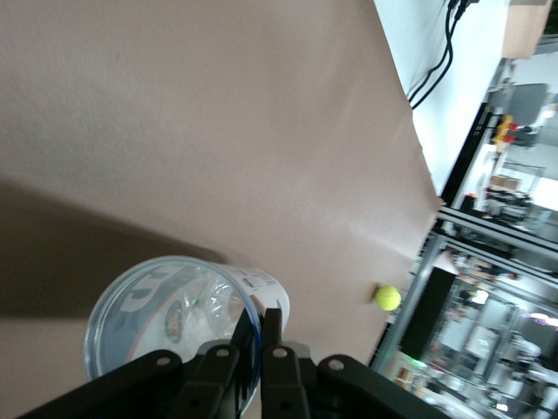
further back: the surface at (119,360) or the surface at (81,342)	The surface at (81,342)
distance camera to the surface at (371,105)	49.4 cm
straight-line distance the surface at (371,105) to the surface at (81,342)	45.1 cm
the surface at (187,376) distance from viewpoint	11.2 cm
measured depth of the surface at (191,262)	15.7 cm
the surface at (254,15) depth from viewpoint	26.2 cm
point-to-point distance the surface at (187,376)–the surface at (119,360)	7.5 cm
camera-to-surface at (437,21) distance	58.9 cm
